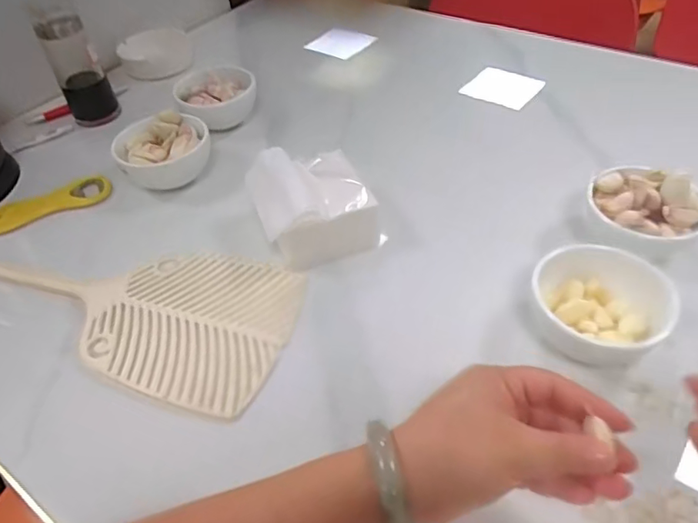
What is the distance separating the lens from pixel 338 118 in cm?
64.8

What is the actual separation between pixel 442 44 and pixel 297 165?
35.2 centimetres

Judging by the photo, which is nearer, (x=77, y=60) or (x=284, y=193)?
(x=284, y=193)

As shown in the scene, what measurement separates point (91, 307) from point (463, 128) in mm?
452

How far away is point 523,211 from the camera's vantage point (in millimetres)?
513

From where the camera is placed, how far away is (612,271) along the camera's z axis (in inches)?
16.07

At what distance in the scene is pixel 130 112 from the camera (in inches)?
28.11

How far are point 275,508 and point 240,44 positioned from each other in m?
0.793

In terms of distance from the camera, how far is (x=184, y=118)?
1.887ft

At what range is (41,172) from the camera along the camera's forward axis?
25.64 inches

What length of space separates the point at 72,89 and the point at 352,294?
465 mm

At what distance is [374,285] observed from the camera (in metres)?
0.445

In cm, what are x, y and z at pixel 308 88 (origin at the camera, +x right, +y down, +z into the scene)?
(-5.0, -21.4, 66.4)

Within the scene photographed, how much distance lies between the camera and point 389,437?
27.5 cm

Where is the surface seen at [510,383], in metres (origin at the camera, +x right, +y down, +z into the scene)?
(0.085, 0.064, 0.282)

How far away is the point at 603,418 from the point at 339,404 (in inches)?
6.87

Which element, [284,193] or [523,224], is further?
[523,224]

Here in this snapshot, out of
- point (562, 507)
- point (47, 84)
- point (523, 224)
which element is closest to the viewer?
point (562, 507)

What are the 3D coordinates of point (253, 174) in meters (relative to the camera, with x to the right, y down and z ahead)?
(-0.088, -0.080, 0.493)

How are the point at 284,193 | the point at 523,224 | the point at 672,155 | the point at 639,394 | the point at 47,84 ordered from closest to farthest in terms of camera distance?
the point at 639,394, the point at 284,193, the point at 523,224, the point at 672,155, the point at 47,84

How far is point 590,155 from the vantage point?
566mm

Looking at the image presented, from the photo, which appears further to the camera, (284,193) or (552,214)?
(552,214)

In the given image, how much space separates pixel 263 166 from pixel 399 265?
152 millimetres
